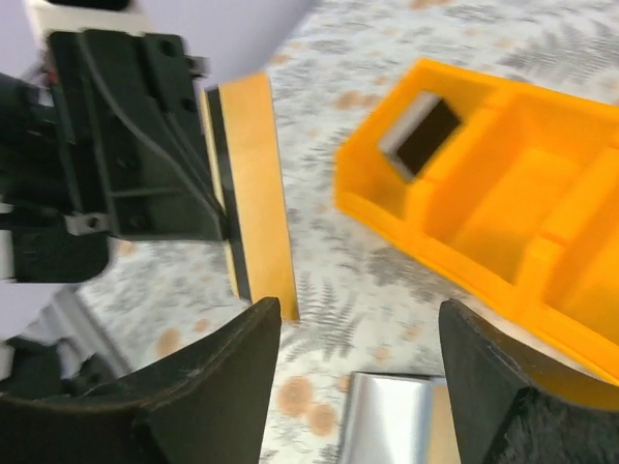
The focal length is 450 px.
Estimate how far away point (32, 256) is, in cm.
30.3
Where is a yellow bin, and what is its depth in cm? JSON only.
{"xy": [581, 219], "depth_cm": 31.5}
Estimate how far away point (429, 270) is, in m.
0.444
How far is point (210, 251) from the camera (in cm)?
61.2
